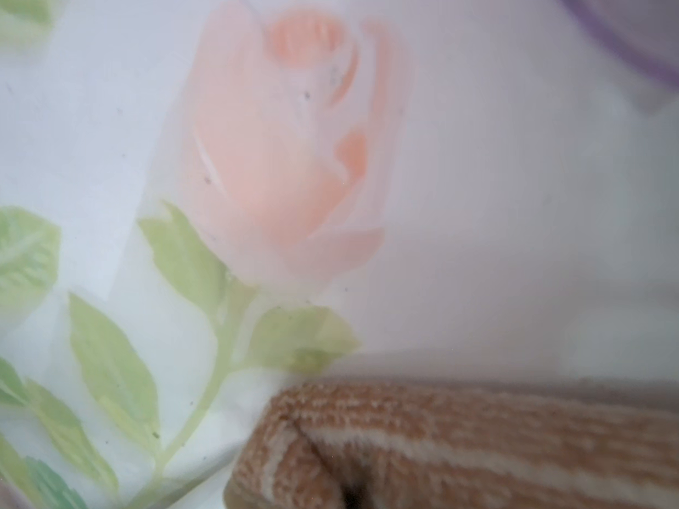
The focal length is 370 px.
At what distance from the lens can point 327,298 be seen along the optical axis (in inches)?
3.04

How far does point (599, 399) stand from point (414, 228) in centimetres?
4.7

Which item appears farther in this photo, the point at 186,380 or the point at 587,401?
the point at 186,380

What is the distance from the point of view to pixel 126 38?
69 mm

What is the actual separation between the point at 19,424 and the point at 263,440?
0.111 m

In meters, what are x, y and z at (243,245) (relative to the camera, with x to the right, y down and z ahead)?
(-0.020, -0.001, 0.078)

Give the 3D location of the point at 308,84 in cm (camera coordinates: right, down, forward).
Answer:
(-0.5, -2.6, 6.4)

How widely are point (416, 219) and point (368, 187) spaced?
0.033ft

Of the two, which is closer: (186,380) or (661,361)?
(661,361)

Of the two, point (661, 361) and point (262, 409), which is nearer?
point (661, 361)

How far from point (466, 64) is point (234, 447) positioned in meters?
0.102

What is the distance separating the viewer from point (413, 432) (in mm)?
75

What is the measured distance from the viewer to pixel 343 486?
0.080 meters

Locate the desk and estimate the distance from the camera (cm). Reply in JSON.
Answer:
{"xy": [489, 231], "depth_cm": 6.5}

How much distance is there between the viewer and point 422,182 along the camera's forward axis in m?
0.065

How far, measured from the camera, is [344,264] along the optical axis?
74mm

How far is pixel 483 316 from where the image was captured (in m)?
0.070

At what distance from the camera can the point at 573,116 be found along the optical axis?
0.186ft
